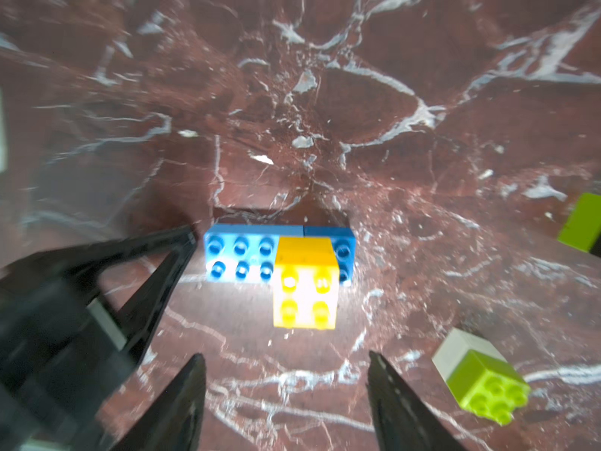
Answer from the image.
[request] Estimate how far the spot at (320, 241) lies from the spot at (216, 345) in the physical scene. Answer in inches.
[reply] 5.2 inches
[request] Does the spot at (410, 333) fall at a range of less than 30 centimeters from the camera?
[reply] Yes
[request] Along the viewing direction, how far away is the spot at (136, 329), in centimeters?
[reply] 13.3 centimeters
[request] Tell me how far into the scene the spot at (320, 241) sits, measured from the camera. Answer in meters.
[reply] 0.151 meters
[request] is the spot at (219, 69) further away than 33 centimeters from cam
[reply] No
